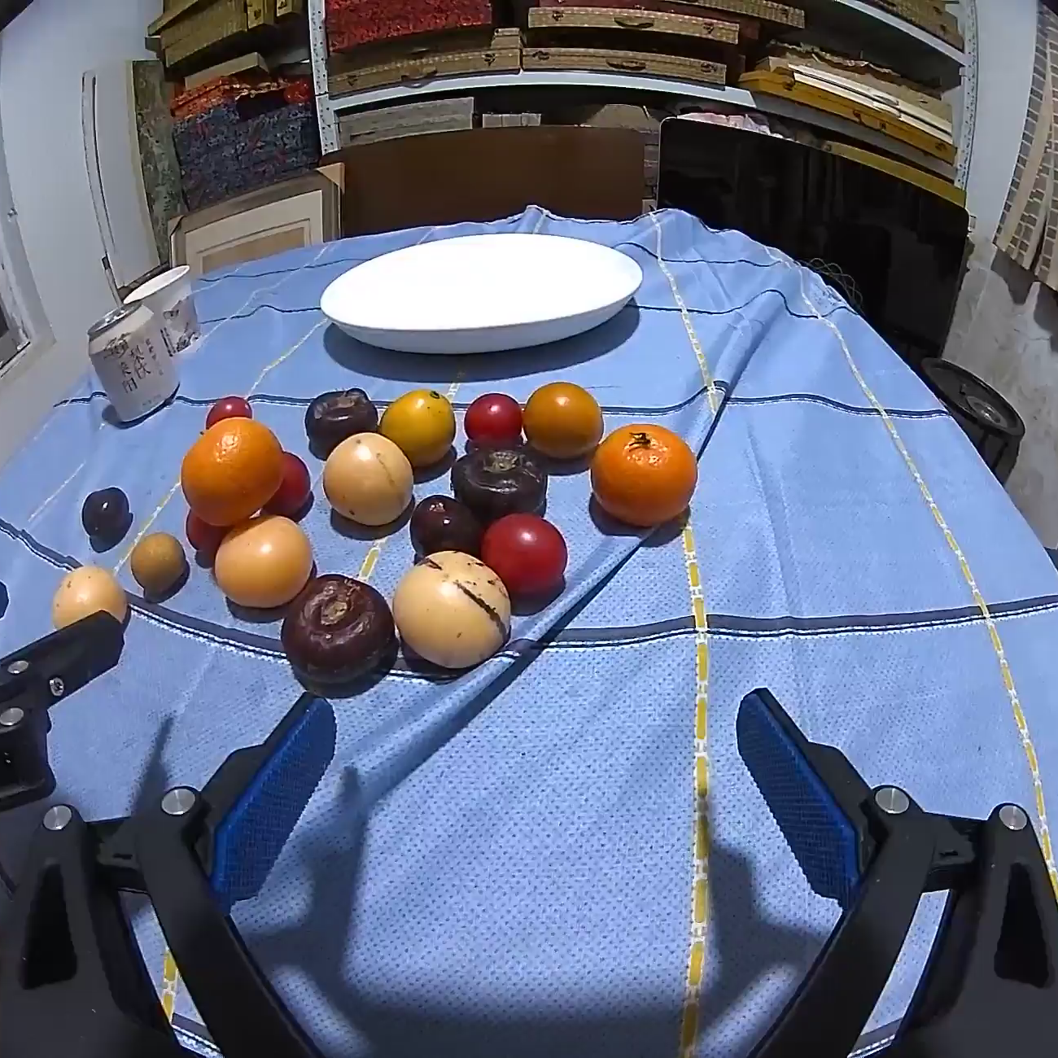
A lid slides in horizontally and hides the tangerine at pixel (645, 468) only after hiding the white cup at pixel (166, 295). From which side of the image does it enter: right or left? Format: JSON
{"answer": "left"}
In a horizontally flipped copy of this photo, which side would the white cup be on compared with the dark fruit at pixel (338, 630), right or left? Format: JSON
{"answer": "right"}
Moving the tangerine at pixel (645, 468) and the white cup only sideways so that one eclipses the other as seen from the camera, which gets eclipsed, the white cup or the tangerine at pixel (645, 468)? Format: JSON
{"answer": "the white cup"}
To start with the leftmost of the two items in the image, which should the arm pick up, the tangerine at pixel (645, 468) or the dark fruit at pixel (338, 630)? Format: JSON
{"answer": "the dark fruit"}
To get the tangerine at pixel (645, 468) sharp after focusing on the white cup, would the focus have to move farther out? Format: JSON
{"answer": "no"}
